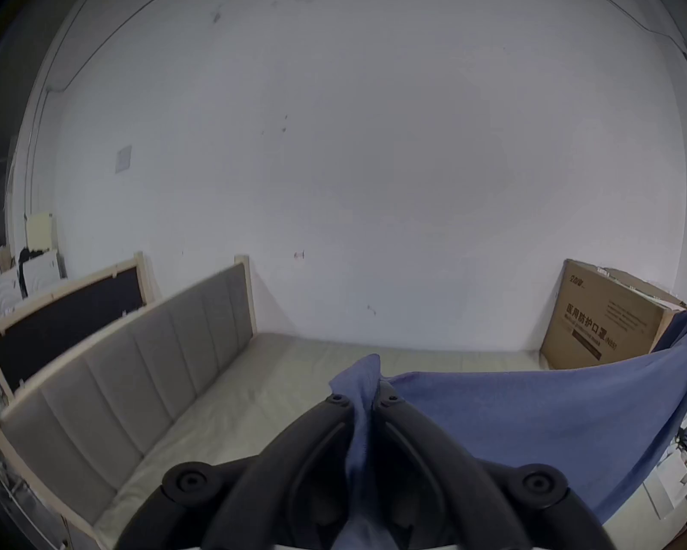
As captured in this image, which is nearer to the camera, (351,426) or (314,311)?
(351,426)

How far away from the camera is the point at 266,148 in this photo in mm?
955

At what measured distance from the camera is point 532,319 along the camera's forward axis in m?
0.94

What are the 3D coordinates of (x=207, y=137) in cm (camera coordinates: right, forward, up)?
(-69.7, 98.5, 68.3)

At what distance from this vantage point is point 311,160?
3.081ft

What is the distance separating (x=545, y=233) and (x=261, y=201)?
4.210 feet

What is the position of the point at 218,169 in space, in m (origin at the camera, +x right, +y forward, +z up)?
(-0.616, 1.022, 0.508)

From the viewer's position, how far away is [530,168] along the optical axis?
76.0cm

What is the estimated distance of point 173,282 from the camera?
1.27 meters

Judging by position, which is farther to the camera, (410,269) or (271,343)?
(271,343)

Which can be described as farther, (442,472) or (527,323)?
(527,323)

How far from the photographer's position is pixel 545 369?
80.8 centimetres

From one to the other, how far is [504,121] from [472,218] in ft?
1.50

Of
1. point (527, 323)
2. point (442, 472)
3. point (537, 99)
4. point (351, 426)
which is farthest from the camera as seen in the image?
point (527, 323)

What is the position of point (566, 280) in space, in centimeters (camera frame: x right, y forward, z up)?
(103.9, 81.9, -1.9)

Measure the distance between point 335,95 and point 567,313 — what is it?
1408mm

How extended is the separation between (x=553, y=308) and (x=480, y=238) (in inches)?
22.35

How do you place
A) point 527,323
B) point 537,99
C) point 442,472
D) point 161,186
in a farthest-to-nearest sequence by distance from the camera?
point 161,186 > point 527,323 > point 537,99 > point 442,472

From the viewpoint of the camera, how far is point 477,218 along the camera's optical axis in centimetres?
87.8

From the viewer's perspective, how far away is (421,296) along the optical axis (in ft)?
3.32

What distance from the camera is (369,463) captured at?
80mm

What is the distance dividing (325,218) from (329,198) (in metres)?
0.09

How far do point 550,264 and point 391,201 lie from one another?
80.1 centimetres
